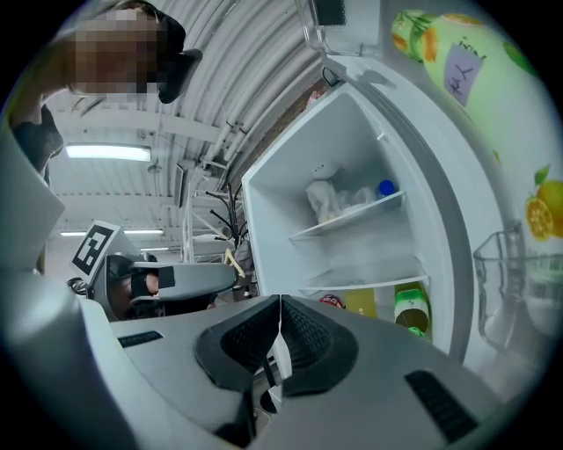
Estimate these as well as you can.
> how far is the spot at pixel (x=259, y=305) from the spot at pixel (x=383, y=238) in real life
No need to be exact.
606 millimetres.
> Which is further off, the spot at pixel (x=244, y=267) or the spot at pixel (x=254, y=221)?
The spot at pixel (x=244, y=267).
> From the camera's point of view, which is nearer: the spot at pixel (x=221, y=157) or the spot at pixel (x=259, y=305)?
The spot at pixel (x=259, y=305).
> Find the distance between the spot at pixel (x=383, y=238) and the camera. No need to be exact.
485 millimetres.
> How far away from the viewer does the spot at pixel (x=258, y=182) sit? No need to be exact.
494 millimetres.
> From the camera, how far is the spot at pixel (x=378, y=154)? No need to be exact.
382 millimetres.
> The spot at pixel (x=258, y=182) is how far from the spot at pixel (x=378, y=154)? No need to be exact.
465 millimetres.
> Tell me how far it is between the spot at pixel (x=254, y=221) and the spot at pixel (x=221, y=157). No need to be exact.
1705 millimetres.
